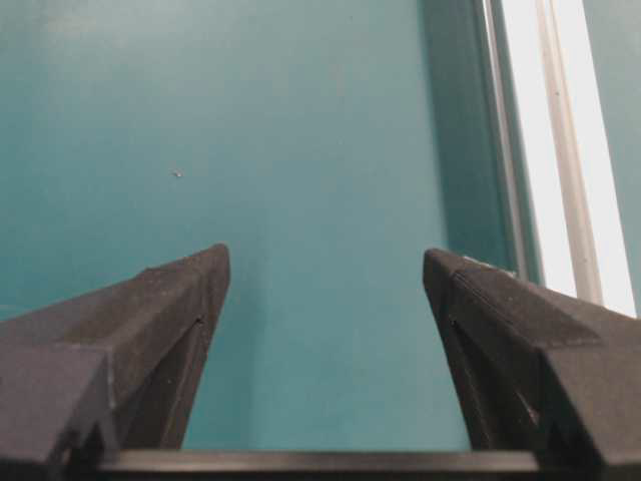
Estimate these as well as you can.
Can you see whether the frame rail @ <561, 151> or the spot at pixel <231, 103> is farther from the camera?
That's the spot at pixel <231, 103>.
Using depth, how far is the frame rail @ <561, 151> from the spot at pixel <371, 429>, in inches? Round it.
roughly 4 in
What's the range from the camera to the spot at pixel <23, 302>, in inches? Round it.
9 in, roughly.
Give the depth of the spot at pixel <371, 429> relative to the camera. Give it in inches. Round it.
9 in.
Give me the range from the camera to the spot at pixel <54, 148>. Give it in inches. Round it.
9 in from the camera.
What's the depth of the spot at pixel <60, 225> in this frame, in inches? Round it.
About 9 in.
